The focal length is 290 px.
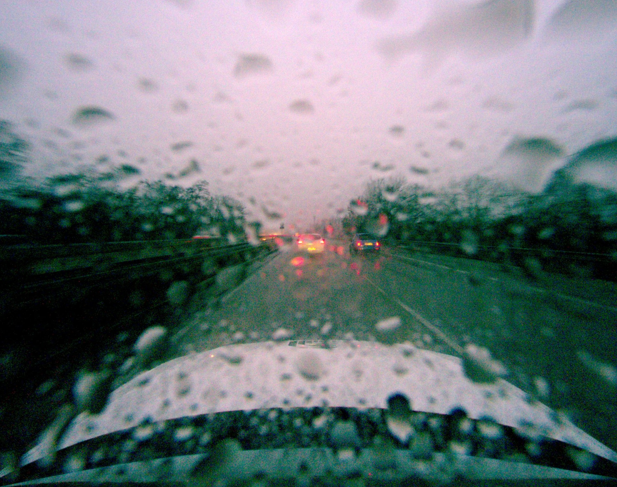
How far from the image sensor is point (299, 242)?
17.3m

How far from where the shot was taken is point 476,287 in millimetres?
7806

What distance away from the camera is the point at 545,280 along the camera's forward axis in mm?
8778

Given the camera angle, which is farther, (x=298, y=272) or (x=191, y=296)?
(x=298, y=272)

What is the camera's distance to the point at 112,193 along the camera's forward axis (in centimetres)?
3116

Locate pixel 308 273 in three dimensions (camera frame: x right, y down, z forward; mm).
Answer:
(-25, 1684, 17204)

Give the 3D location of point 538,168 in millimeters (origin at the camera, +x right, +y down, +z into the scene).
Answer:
(13059, -4243, 16435)

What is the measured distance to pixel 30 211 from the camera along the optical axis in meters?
21.7

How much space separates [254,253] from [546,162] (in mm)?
18532

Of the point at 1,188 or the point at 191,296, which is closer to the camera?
the point at 191,296

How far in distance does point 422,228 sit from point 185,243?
37.5 m

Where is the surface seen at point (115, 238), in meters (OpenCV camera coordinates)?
(-20.45, -0.57, 31.00)

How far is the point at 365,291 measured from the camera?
749 centimetres

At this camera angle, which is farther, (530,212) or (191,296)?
(530,212)

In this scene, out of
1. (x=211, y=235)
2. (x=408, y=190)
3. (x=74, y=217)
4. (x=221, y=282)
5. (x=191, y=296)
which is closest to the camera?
(x=191, y=296)

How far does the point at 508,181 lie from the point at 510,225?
5.66 metres

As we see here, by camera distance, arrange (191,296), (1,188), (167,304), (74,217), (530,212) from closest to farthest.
(167,304) < (191,296) < (530,212) < (1,188) < (74,217)

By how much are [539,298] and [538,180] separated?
43.6 feet

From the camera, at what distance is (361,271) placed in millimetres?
18047

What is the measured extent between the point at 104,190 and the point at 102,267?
3068 cm

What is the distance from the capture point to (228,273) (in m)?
10.9

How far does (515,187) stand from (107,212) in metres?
37.1

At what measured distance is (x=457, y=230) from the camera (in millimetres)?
28730
